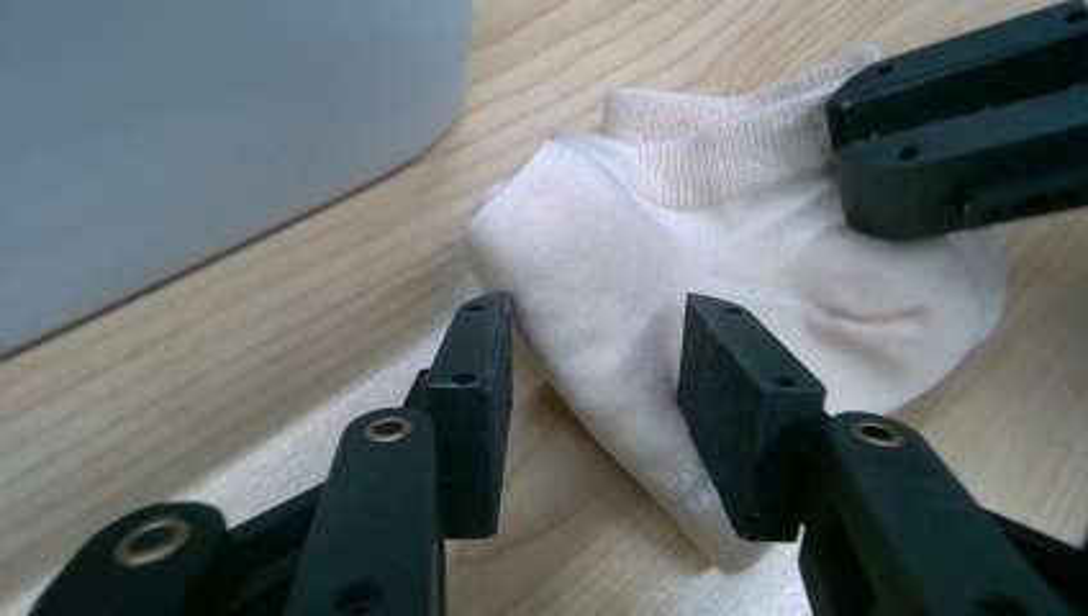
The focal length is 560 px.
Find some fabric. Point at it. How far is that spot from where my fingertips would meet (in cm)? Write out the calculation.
Where the fingertips would meet: at (591, 345), depth ≈ 11.4 cm
Fabric: at (673, 206), depth ≈ 11.5 cm
Forward = object depth − fingertip depth = 11.5 − 11.4 = 0.1 cm
Right of the fingertips ≈ 1.7 cm
Down from the fingertips ≈ -2.8 cm
Distance = √(forward² + right² + down²) = √(0.1² + 1.7² + (-2.8)²) = 3.3 cm
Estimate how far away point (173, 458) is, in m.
0.107
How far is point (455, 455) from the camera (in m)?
0.071
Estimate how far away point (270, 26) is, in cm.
8.9
